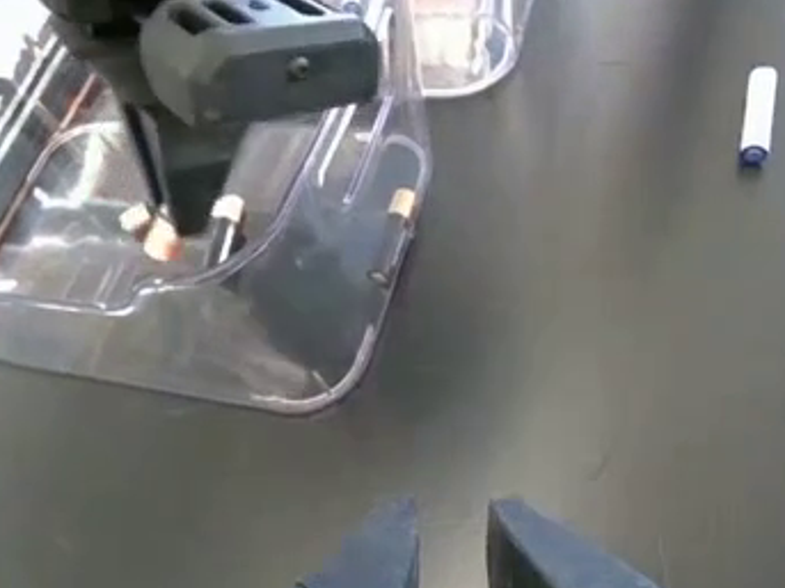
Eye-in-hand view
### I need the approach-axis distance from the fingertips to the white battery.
231 millimeters.

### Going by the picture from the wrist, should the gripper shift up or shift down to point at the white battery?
Up.

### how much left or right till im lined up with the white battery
Right by 144 millimeters.

